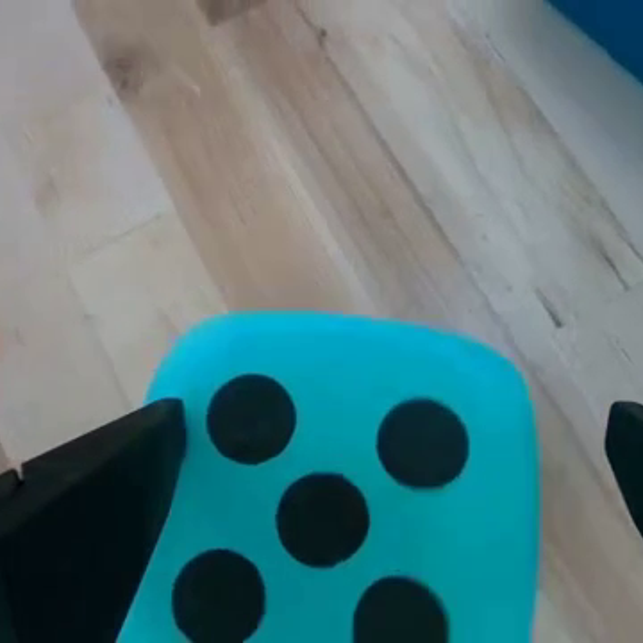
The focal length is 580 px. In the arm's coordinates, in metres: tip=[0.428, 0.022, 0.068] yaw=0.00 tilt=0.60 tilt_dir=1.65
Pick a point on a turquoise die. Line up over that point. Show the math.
Turquoise die: pixel (408, 527)
Spot straight below the gripper: (399, 422)
Error right in the picture ~ 0.001 m
Error up in the picture ~ -0.019 m
Picture right, in the arm's axes = (cos(yaw), sin(yaw)) = (cos(0.00), sin(0.00)) = (1.000, 0.000)
Picture up, in the arm's axes = (-sin(yaw), cos(yaw)) = (0.000, 1.000)
Move = error right * picture right + error up * picture up = 0.001 * (1.000, 0.000) + (-0.019) * (0.000, 1.000) = (0.001, -0.019) m
New position = tip + move = (0.428, 0.022) + (0.001, -0.019) = (0.429, 0.003) m
Distance to move = sqrt(0.001**2 + (-0.019)**2) = 0.019 m
Lined up to begin with (within 0.02 m)? 0.019 < 0.02, so yes
